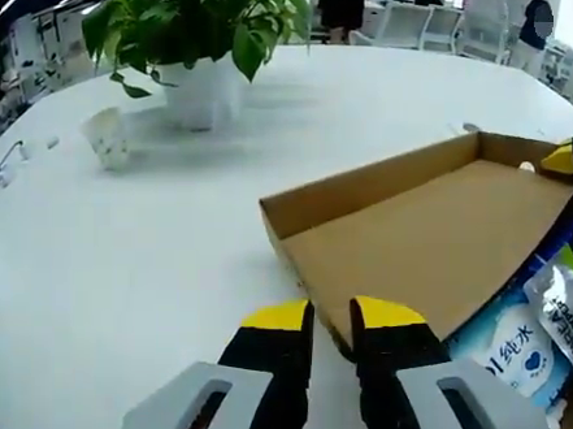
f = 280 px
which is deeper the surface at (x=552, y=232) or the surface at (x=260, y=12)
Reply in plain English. Between the surface at (x=552, y=232) and the surface at (x=260, y=12), the more distant from the lens is the surface at (x=260, y=12).
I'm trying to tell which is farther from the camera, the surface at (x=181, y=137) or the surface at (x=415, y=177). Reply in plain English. Seen from the camera, of the surface at (x=181, y=137) and the surface at (x=415, y=177) the further one is the surface at (x=181, y=137).
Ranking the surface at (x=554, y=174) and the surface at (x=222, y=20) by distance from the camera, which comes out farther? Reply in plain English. Between the surface at (x=222, y=20) and the surface at (x=554, y=174), the one that lies farther from the camera is the surface at (x=222, y=20).
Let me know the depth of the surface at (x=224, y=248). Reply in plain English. From the viewpoint of this photo, the surface at (x=224, y=248) is 274 millimetres away.
